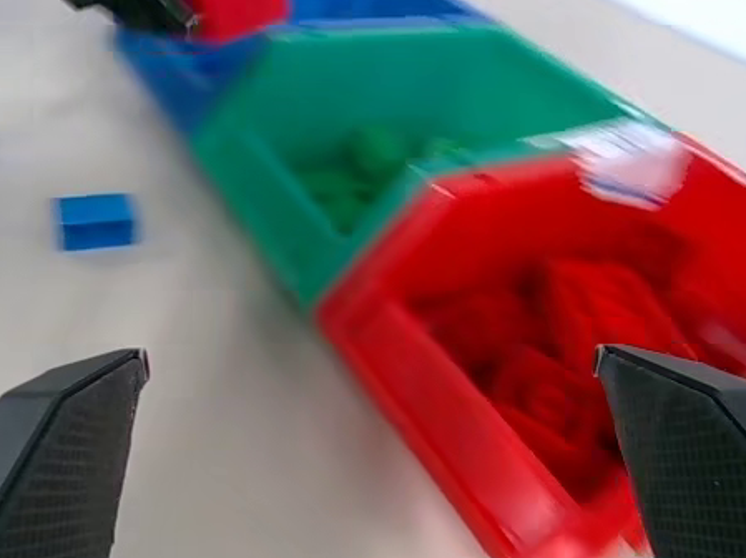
The width across the small blue brick at column 92, row 221 works out to 3 centimeters.
Comparing the green block at column 361, row 143 and the small blue brick at column 92, row 221, the smaller distance from the camera belongs to the small blue brick.
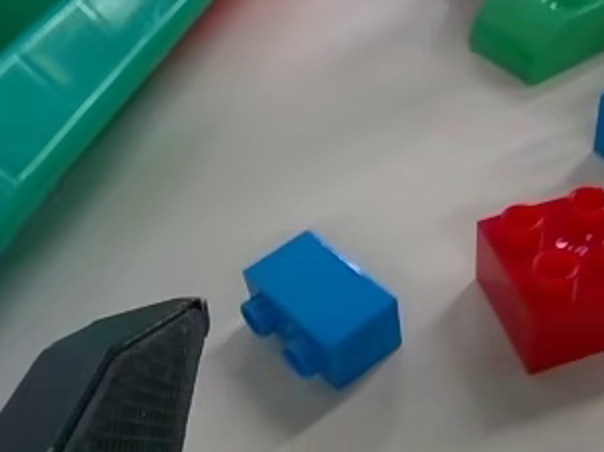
Comparing the green block at column 578, row 5 and the glossy red studded block at column 574, row 287, the smaller distance from the camera belongs to the glossy red studded block.
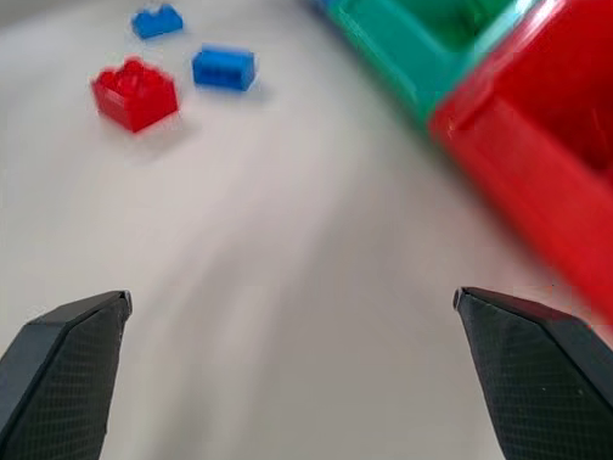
Comparing the small blue brick at column 219, row 66 and the green block at column 432, row 44, the smaller distance from the camera belongs to the green block.
